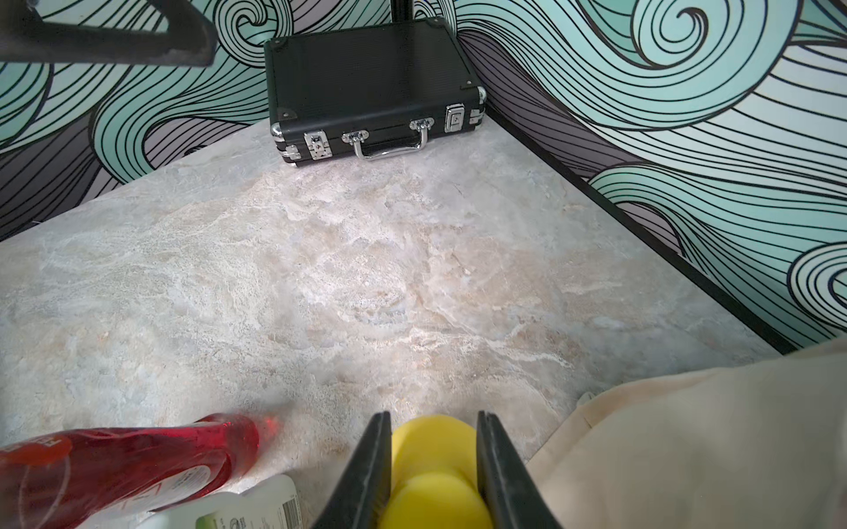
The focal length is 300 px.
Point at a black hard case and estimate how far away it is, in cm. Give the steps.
Pixel: (375, 78)
Edges: (269, 103), (475, 73)
Size in the image = sqrt((475 - 269)^2 + (103 - 73)^2) = 208 px
Actual size ≈ 29.4 cm
Distance = focal length * actual size / size in the image = 300 * 29.4 / 208 = 42.4 cm
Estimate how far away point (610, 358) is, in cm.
32.9
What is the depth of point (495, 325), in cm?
34.1
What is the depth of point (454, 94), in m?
0.42
